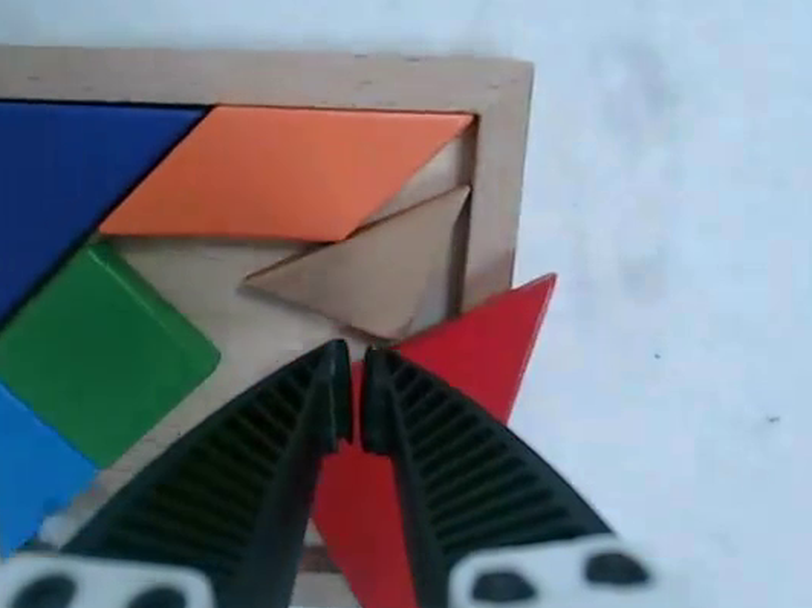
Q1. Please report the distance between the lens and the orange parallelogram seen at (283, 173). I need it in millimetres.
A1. 142 mm.

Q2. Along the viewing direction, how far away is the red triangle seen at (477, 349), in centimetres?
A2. 14.5 cm.

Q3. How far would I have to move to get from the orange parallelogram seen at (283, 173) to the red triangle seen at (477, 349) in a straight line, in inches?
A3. 2.2 in.

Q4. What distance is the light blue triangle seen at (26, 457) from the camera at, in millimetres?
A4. 159 mm.

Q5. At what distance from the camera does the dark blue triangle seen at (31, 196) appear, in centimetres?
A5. 14.5 cm.

